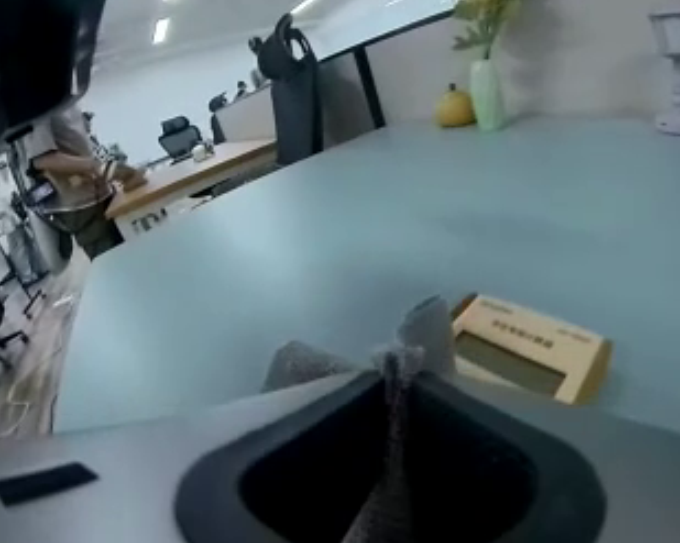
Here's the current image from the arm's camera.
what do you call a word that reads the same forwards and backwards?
a palindrome
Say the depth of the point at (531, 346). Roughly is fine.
about 14 centimeters
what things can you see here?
there's a table, a vase with a plant, a round yellow ornament, a tan and cream boxy item, office chairs, a desk, a person and part of a gripper.
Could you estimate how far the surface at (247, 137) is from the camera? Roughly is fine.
about 186 centimeters
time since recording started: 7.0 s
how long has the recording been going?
it's been going for 7.0 seconds.
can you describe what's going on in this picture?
it's a tilted view over a pale blue-grey tabletop in an office, with a gripper at the bottom of the frame and a small boxy item just beyond it. a vase with a plant and a round yellow ornament sit at the back of the table. off to the left there's a person standing by a wooden-topped desk, with some office chairs around.
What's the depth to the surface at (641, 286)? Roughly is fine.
about 15 centimeters
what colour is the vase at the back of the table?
pale green
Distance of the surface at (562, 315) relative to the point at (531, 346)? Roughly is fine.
about 5 centimeters
